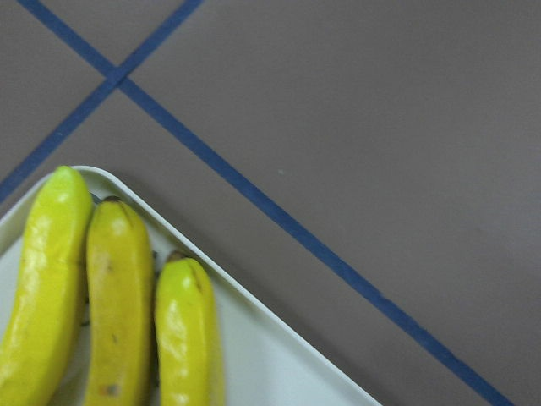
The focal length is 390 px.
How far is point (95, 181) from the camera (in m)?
0.24
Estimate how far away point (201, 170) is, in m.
0.25
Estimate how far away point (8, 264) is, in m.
0.23
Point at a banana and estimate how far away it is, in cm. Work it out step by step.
Position in the image: (42, 333)
Edge pixels: (18, 282), (83, 295)
Span in pixels = √((83 − 18)² + (295 − 282)²) = 66 px
Physical span ≈ 3.2 cm
Depth = focal length × physical span / span in pixels = 390 × 3.2 / 66 = 18.9 cm
